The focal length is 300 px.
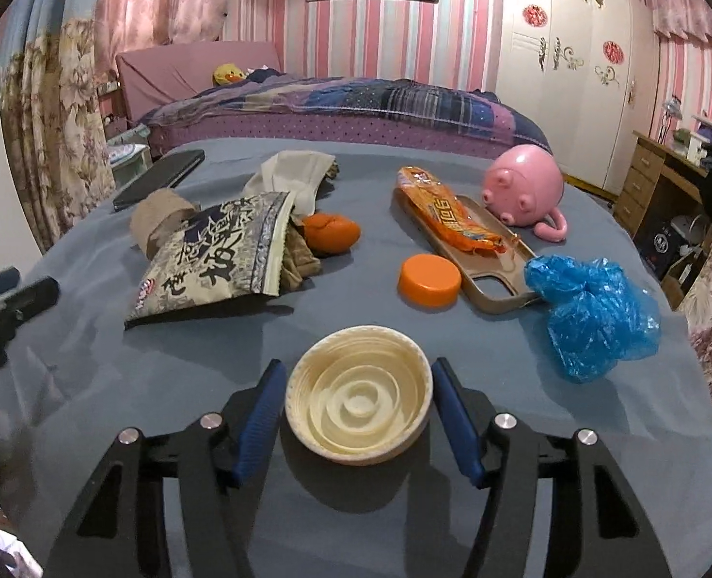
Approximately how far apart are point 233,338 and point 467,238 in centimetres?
17.1

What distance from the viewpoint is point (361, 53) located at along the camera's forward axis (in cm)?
232.3

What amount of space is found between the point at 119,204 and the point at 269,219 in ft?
0.89

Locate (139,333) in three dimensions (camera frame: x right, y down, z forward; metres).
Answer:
(-0.135, 0.029, 0.150)

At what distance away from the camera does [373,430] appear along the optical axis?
10.9 cm

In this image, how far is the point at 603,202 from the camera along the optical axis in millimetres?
1819

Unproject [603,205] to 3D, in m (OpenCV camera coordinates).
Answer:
(2.062, -0.691, 1.773)

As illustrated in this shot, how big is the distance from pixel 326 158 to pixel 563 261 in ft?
0.69

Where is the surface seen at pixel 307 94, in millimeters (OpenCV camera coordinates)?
(-210, -839, 1081)

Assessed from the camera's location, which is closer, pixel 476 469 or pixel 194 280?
pixel 476 469

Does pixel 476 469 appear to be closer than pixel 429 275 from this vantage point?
Yes

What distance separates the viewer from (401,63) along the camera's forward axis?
2301mm

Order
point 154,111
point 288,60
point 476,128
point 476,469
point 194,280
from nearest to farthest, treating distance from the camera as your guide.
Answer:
point 476,469
point 194,280
point 476,128
point 154,111
point 288,60

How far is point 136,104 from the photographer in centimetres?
120.9

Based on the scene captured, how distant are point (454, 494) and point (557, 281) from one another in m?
0.13

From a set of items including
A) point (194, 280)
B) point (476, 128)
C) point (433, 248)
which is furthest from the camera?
point (476, 128)

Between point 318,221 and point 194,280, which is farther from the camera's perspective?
point 318,221

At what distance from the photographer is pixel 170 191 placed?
8.44 inches

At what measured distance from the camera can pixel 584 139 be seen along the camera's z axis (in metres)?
1.72

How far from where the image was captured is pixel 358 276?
19.5cm

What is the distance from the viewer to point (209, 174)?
0.33 m

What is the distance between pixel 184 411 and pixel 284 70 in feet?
11.68

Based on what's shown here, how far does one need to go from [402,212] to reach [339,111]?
99.7 centimetres
